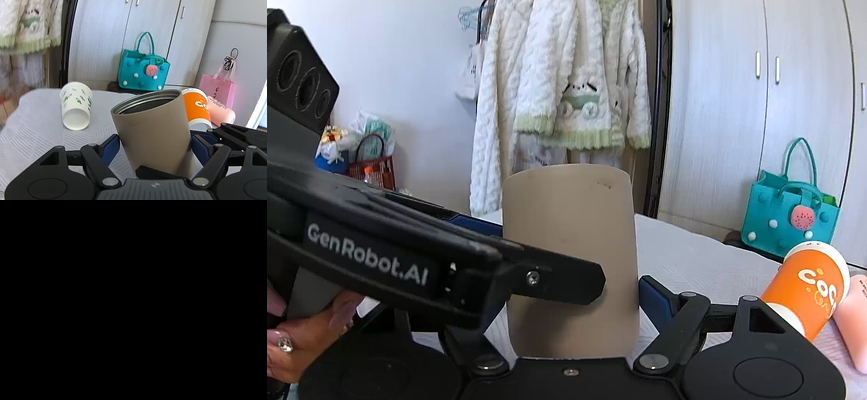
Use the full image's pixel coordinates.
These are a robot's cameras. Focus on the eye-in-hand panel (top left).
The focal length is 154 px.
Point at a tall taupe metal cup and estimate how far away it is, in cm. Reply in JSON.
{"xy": [152, 126], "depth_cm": 12.2}
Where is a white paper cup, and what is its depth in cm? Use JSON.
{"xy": [76, 106], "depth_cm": 24.4}
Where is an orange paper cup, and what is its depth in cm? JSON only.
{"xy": [197, 108], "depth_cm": 33.2}
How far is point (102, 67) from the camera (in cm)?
98.4
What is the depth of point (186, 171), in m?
0.140
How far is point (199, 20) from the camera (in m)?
1.106
